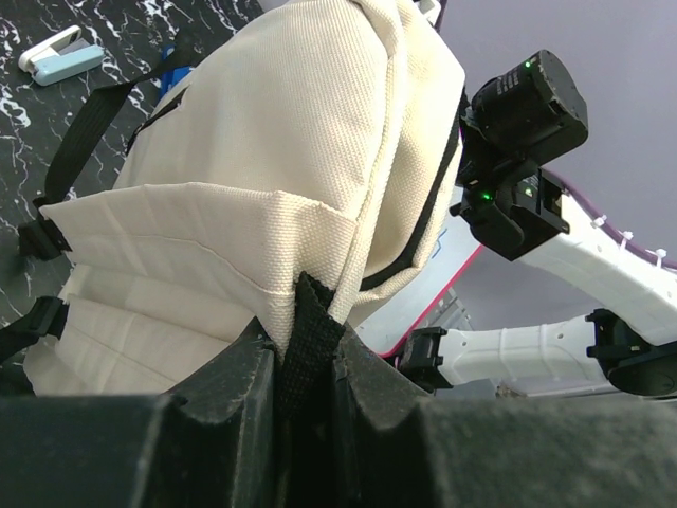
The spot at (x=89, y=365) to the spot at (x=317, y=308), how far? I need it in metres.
Straight line: 0.181 m.
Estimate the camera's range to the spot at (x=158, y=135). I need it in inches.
8.6 in from the camera.
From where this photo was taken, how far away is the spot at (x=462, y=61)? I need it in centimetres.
Its depth is about 77.3 cm.
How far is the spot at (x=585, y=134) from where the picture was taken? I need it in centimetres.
33.7 cm.
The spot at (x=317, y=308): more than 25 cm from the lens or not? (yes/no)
no
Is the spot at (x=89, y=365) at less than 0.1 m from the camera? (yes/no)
no
